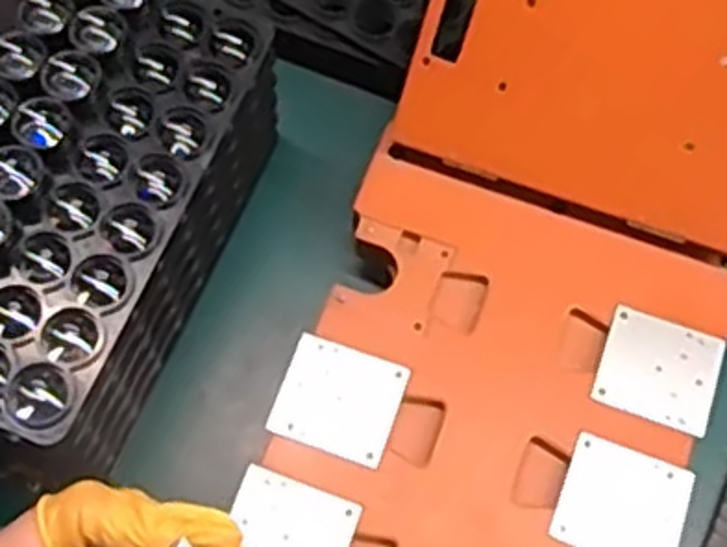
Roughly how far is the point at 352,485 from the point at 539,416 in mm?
82

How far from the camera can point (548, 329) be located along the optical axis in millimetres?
448

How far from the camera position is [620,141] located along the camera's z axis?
0.446 m

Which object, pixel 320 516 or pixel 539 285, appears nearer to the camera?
pixel 320 516

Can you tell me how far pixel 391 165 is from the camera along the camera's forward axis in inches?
18.62

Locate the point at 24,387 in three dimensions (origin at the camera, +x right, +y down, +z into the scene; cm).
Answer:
(-12.1, 4.1, 37.1)

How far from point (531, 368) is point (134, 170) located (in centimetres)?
18.2

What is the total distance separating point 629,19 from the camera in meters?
0.428

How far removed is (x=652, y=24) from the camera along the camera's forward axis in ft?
1.402

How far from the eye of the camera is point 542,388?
438 millimetres

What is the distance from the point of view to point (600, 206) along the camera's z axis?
458 millimetres

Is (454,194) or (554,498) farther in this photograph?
(454,194)

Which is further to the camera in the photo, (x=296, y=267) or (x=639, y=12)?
(x=296, y=267)

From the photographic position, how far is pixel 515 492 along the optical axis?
42.0cm

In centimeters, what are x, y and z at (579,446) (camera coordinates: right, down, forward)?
(8.7, 7.0, 42.8)

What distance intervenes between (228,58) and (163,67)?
0.088ft

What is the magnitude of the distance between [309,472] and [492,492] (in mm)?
73

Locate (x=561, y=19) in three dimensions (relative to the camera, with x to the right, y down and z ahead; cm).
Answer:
(8.1, -10.4, 43.3)

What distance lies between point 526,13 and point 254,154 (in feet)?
0.444

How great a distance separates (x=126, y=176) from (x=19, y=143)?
0.138 feet

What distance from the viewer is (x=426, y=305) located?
451 mm
